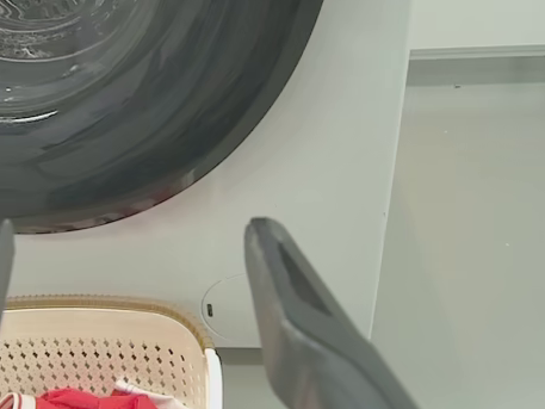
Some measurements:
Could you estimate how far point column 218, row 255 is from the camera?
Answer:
roughly 22.3 in
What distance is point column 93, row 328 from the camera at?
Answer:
roughly 20.4 in
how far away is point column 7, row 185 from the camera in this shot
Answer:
roughly 18.9 in
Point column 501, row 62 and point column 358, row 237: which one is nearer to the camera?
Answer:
point column 358, row 237
